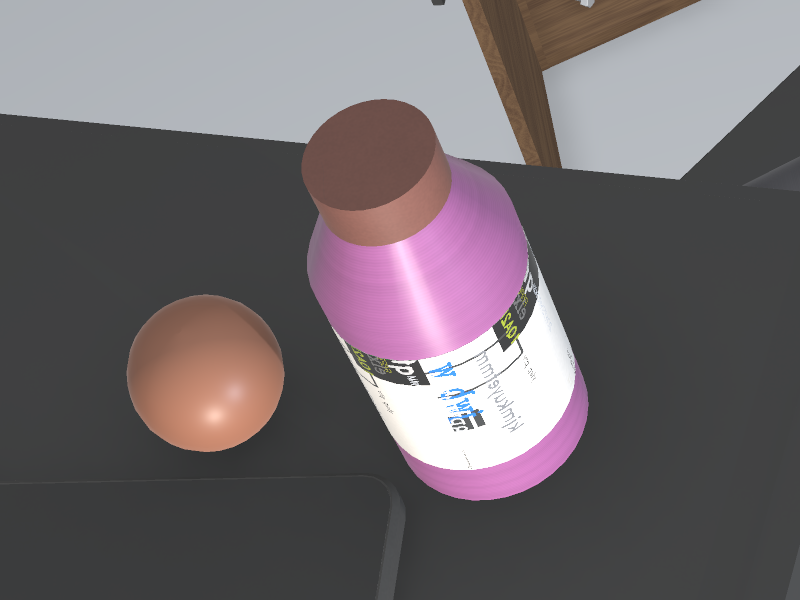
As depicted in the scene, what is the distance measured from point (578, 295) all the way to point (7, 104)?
2200mm

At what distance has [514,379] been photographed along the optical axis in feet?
1.704

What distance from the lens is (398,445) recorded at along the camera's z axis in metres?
0.555

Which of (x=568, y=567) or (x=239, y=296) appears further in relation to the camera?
(x=239, y=296)

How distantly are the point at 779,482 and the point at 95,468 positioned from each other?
179mm

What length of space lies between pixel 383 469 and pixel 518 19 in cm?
182.8

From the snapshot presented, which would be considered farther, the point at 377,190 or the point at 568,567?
the point at 568,567

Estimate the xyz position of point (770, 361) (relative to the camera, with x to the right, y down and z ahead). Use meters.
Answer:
(0.090, 0.015, 0.553)

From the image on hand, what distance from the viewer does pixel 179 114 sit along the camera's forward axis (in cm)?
261.6

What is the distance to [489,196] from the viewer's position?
0.500 m

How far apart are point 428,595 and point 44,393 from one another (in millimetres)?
132

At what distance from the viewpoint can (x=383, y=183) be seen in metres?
0.477

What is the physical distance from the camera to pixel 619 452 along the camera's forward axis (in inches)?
21.66

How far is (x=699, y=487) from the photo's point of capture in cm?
53.8

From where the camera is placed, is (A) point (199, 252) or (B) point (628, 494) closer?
(B) point (628, 494)

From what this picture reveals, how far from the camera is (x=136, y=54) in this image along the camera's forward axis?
2.692m

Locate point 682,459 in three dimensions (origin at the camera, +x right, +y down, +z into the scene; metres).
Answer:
(0.068, 0.038, 0.544)
